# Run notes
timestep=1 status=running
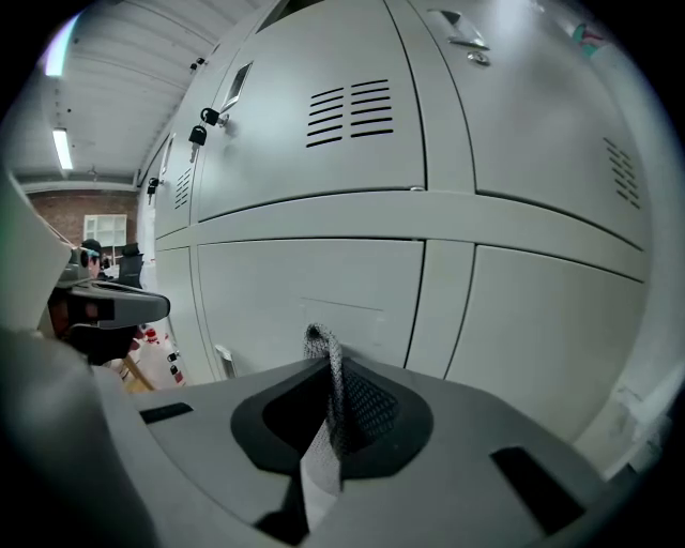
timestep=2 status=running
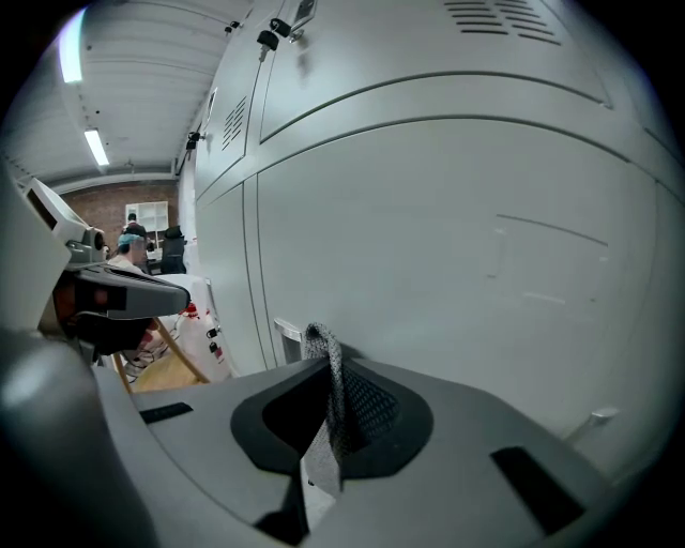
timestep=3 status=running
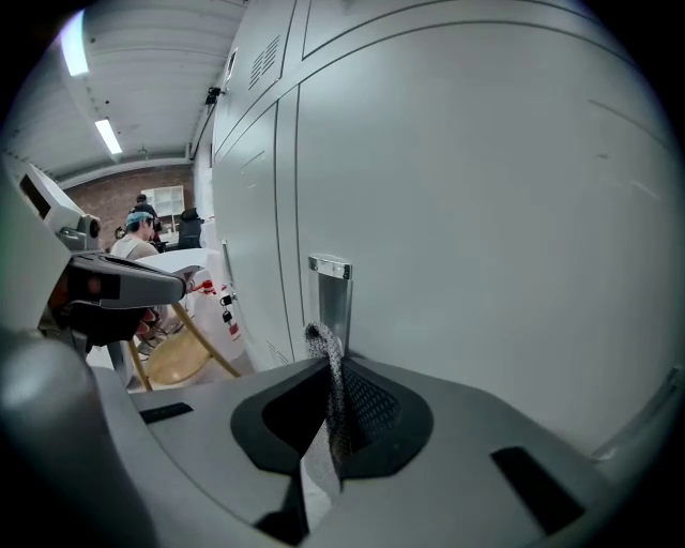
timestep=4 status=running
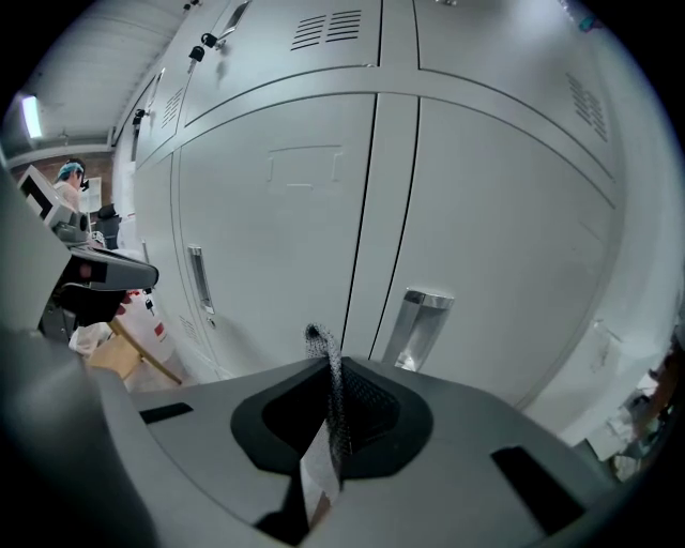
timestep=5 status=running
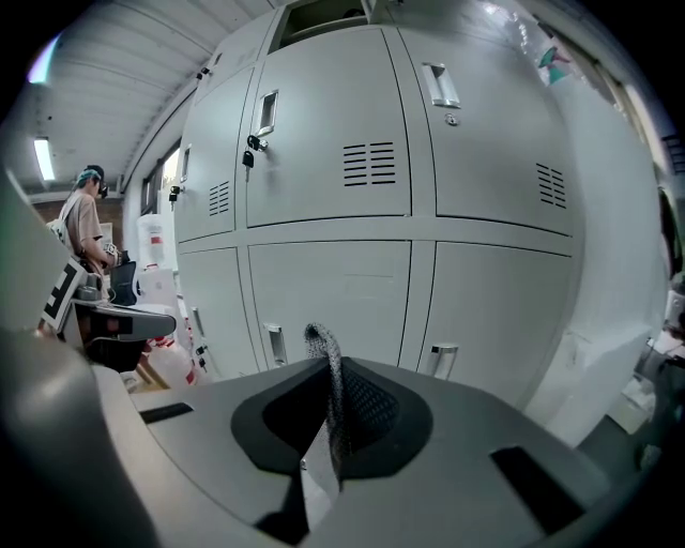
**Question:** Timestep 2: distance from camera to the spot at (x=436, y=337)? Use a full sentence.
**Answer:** The camera sees the spot at (x=436, y=337) at a depth of 80 millimeters.

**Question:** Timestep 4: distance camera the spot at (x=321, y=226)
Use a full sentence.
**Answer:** Relative to the camera, the spot at (x=321, y=226) sits at a depth of 130 millimeters.

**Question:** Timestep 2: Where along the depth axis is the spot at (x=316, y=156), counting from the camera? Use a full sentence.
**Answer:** The camera depth at the spot at (x=316, y=156) is 94 millimeters.

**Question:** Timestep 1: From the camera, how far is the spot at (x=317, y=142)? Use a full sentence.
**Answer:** The distance between the lens and the spot at (x=317, y=142) is 107 millimeters.

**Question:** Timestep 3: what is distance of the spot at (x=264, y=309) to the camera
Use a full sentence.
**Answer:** The range from the camera to the spot at (x=264, y=309) is 221 millimeters.

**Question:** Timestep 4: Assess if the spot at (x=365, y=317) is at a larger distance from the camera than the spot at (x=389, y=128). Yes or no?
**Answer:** yes

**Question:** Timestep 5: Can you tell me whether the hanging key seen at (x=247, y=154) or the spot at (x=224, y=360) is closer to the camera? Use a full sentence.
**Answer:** In the comparison between the hanging key seen at (x=247, y=154) and the spot at (x=224, y=360), the closer to the camera is the hanging key seen at (x=247, y=154).

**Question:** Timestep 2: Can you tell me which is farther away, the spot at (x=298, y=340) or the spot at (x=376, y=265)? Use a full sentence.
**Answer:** When the spot at (x=298, y=340) and the spot at (x=376, y=265) are compared by camera distance, the farther is the spot at (x=298, y=340).

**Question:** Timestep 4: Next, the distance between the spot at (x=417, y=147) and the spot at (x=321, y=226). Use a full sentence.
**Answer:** The straight-line distance between the spot at (x=417, y=147) and the spot at (x=321, y=226) is 96 millimeters.

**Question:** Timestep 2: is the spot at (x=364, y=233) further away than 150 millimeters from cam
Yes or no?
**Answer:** no

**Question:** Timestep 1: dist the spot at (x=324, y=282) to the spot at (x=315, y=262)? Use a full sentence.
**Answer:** The vector from the spot at (x=324, y=282) to the spot at (x=315, y=262) has a length of 16 millimeters.

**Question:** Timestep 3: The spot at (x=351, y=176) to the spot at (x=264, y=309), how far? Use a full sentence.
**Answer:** distance from the spot at (x=351, y=176) to the spot at (x=264, y=309) is roughly 209 millimeters

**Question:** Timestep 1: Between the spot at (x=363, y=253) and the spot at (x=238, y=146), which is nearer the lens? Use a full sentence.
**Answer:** When the spot at (x=238, y=146) and the spot at (x=363, y=253) are compared by distance to the camera, the closer is the spot at (x=363, y=253).

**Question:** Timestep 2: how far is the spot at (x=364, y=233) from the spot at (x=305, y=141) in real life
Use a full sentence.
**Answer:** The distance of the spot at (x=305, y=141) from the spot at (x=364, y=233) is about 82 millimeters.

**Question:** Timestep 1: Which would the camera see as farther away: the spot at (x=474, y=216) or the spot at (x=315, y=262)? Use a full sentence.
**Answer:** Given the spot at (x=474, y=216) and the spot at (x=315, y=262), the farther one from the lens is the spot at (x=315, y=262).

